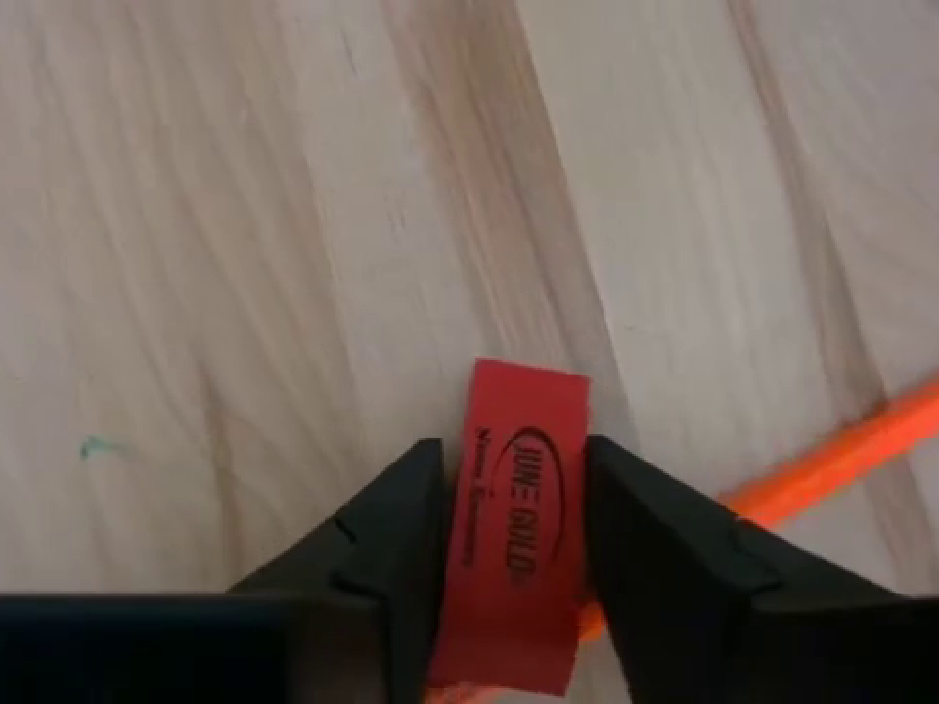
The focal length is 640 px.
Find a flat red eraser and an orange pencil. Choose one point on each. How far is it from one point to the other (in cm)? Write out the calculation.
Flat red eraser: pixel (517, 513), depth ~ 8.8 cm
Orange pencil: pixel (885, 440), depth ~ 9.1 cm
Offset across the image ~ 5.5 cm
Depth offset = 9.1 - 8.8 = 0.3 cm
Total distance = sqrt(offset across the image**2 + depth offset**2) = sqrt(5.5**2 + 0.3**2) = 5.5 cm
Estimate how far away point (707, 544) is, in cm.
6.8
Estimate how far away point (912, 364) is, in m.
0.095
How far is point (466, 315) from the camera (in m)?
0.092
